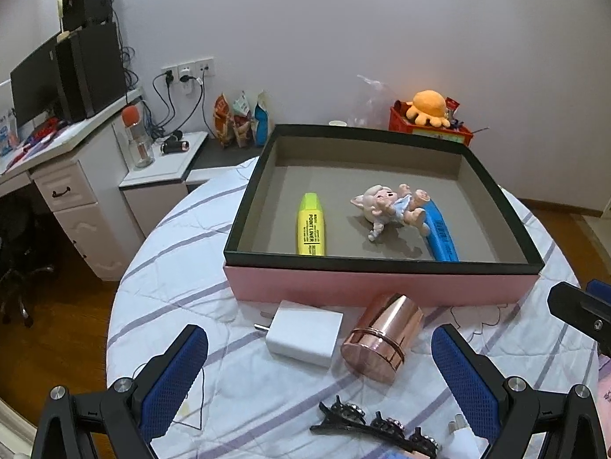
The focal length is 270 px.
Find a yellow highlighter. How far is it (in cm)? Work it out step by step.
Pixel: (311, 230)
Edges: (296, 224), (325, 224)
Size in pixels = 325 - 296 = 29 px
Actual size: about 2.8 cm
Depth = focal length * actual size / size in pixels = 270 * 2.8 / 29 = 26.1 cm
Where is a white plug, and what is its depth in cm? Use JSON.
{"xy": [461, 437], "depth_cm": 13.5}
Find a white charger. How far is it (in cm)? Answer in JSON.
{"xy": [304, 340], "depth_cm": 18.5}
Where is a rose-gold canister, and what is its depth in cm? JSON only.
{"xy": [383, 337], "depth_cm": 16.7}
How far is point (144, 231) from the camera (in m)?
1.038
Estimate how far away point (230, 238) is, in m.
0.199
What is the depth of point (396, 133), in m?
0.343
